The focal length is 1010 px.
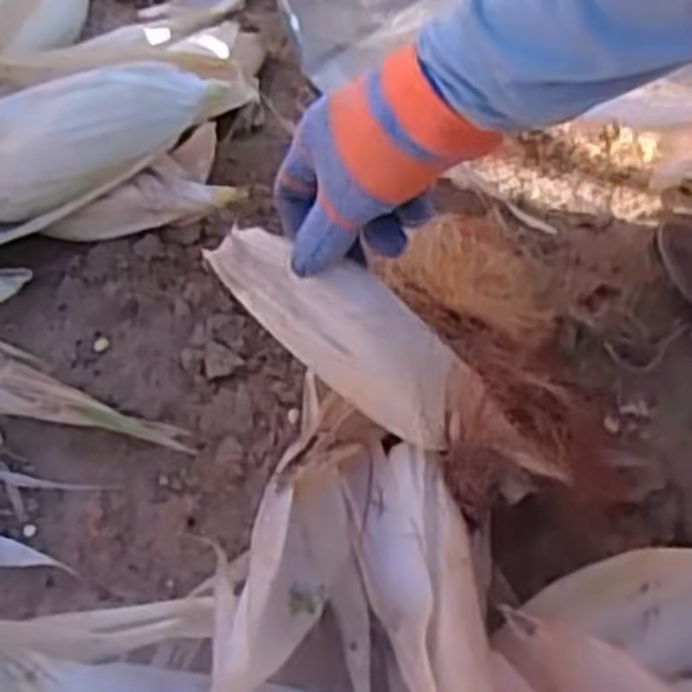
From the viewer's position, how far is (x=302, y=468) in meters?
0.564

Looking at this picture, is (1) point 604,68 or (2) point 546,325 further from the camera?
(2) point 546,325

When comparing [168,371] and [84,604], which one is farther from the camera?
[168,371]

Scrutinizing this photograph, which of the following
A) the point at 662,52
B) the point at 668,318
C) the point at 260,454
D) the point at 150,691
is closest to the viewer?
the point at 662,52

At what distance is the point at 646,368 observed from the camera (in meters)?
0.654

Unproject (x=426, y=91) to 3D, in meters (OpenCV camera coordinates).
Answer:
(0.032, -0.102, 0.405)

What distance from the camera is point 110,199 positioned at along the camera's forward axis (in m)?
0.617

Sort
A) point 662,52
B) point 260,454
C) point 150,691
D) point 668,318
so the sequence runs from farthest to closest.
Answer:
1. point 668,318
2. point 260,454
3. point 150,691
4. point 662,52

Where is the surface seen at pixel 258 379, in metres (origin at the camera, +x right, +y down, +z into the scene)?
(-0.053, 0.021, 0.613)

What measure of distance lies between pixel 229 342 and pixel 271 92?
0.856 ft

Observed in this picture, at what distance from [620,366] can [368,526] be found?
0.672 ft

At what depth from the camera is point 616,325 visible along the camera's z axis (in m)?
0.664

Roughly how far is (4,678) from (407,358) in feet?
0.836

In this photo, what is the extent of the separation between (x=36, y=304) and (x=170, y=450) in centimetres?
12.9

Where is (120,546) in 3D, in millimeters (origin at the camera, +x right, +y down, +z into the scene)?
(-125, 111, 553)

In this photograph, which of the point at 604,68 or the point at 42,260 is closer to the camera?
the point at 604,68

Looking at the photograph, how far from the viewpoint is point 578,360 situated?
65.2 cm

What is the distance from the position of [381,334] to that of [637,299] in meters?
0.233

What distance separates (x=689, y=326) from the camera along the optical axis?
0.677 m

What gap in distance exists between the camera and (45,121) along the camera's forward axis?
1.884 feet

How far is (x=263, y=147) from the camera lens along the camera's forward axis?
2.419ft

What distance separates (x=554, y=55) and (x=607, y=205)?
0.369m

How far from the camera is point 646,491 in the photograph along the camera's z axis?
1.997 feet
